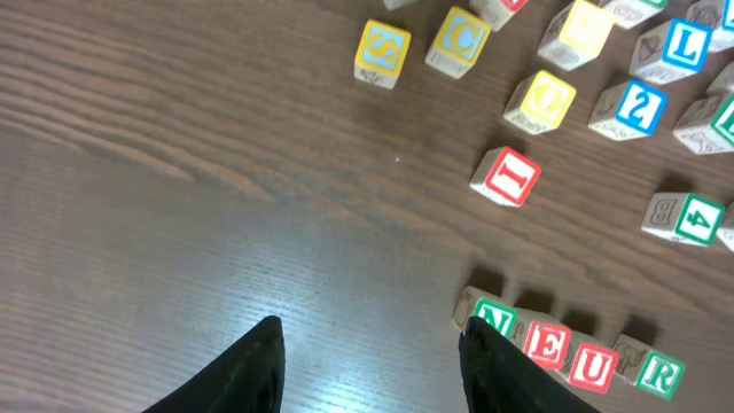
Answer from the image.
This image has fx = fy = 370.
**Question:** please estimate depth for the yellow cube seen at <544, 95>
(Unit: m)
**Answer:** About 0.244 meters

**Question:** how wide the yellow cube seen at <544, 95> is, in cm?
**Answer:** About 3.7 centimeters

